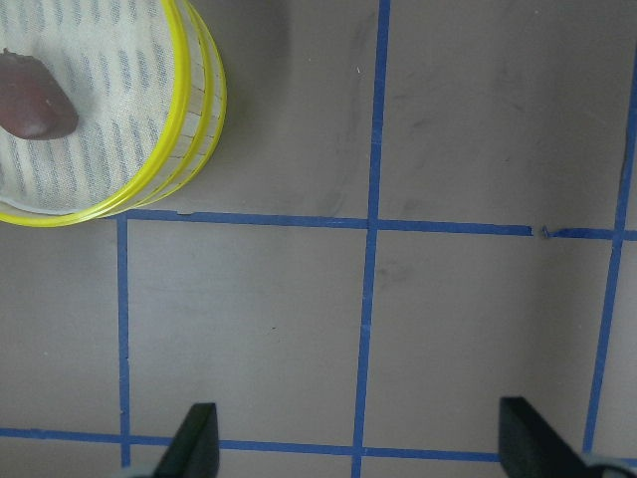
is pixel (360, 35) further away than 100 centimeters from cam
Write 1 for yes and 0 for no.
0
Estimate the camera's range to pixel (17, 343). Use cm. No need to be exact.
Close to 47 centimeters.
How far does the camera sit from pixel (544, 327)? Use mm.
Depth: 458 millimeters.
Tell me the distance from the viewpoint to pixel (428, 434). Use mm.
Close to 477 millimeters.
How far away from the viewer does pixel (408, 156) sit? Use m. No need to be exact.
Looks like 0.44 meters.
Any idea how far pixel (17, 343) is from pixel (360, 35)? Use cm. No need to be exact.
Around 46 centimeters, point to point.
